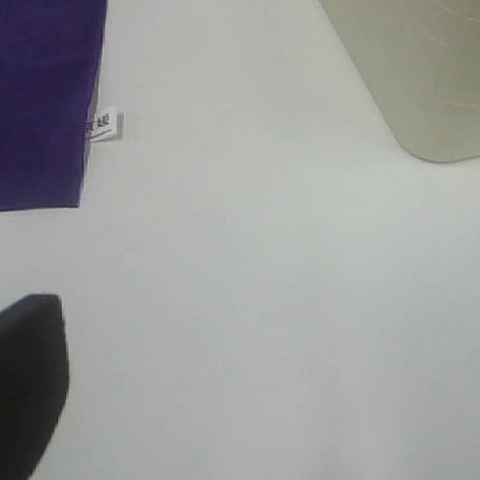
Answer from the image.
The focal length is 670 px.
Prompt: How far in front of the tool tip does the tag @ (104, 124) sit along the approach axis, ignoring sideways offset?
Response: ~34 cm

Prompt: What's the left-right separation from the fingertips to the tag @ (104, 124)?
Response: left 14 cm

